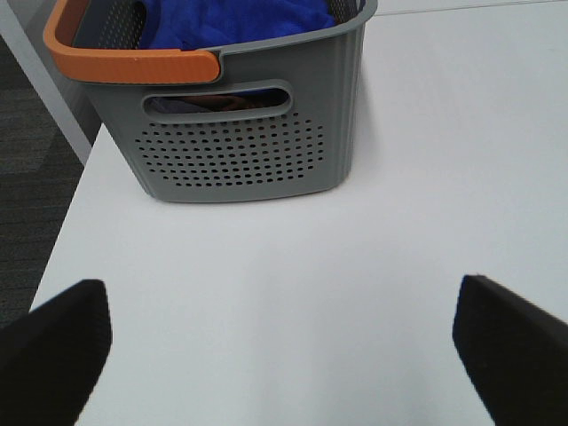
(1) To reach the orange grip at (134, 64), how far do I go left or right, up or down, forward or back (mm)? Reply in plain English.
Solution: The TCP reaches the orange grip at (134, 64) after a tool-frame translation of 103 mm left, 47 mm up and 230 mm forward.
